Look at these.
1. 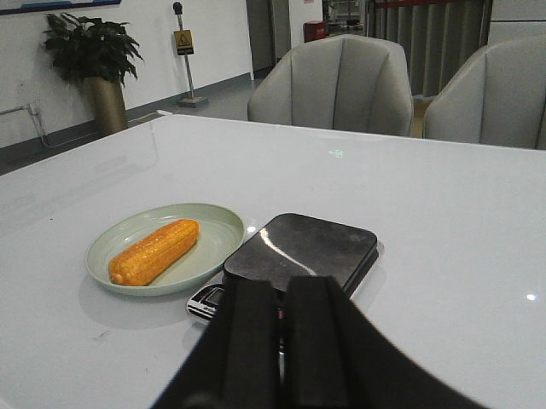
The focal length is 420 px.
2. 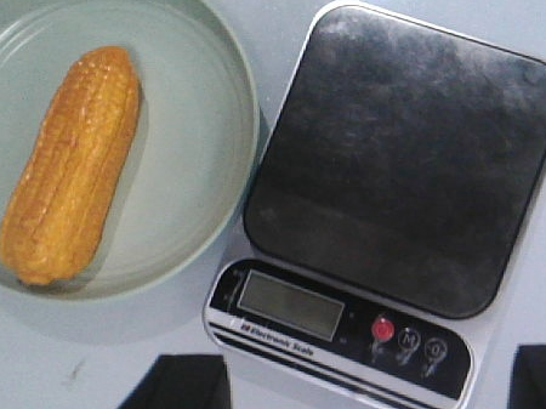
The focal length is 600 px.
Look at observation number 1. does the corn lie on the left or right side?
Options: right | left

left

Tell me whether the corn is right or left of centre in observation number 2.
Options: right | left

left

